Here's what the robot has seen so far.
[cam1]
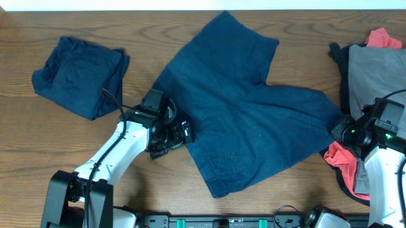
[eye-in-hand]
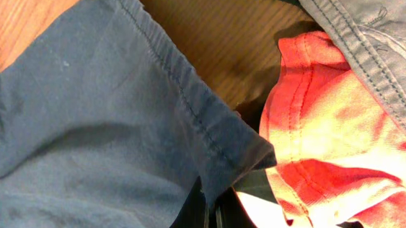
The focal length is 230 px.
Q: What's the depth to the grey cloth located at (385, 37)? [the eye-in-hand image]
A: Around 0.112 m.
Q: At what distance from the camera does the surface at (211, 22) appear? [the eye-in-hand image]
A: The depth is 0.173 m.
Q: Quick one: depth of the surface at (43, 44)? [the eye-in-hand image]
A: Close to 0.219 m.
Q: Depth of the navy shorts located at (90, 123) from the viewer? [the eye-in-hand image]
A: Roughly 0.210 m.
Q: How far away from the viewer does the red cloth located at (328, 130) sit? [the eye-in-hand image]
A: Roughly 0.130 m.
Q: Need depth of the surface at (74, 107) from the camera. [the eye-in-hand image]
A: It's roughly 0.216 m from the lens.
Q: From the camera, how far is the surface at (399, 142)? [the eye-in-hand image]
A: Roughly 0.120 m.
